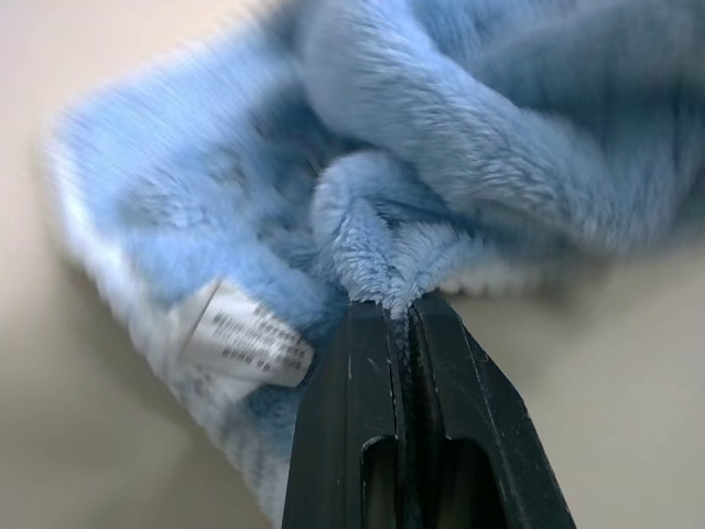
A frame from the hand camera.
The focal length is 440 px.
What's the z-distance of the tag at x=243, y=343 from the camera?
Answer: around 3.5 inches
The surface at x=138, y=324 is how far from the camera?
Answer: around 3.8 inches
Depth estimate for the surface at x=306, y=358, please.
Answer: around 3.6 inches
distance from camera to the surface at x=199, y=390?
Answer: around 3.6 inches
Report the depth value at the surface at x=269, y=357.
Answer: around 3.5 inches
Depth to the surface at x=435, y=357, please.
Answer: around 2.7 inches
